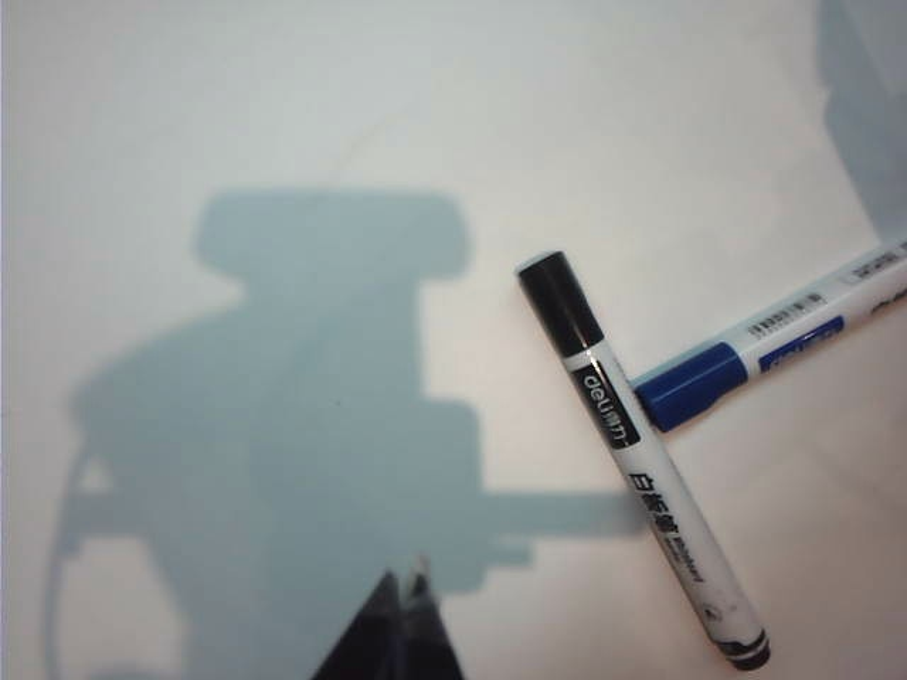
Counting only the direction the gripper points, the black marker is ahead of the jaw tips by 9.0 cm.
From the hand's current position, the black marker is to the right.
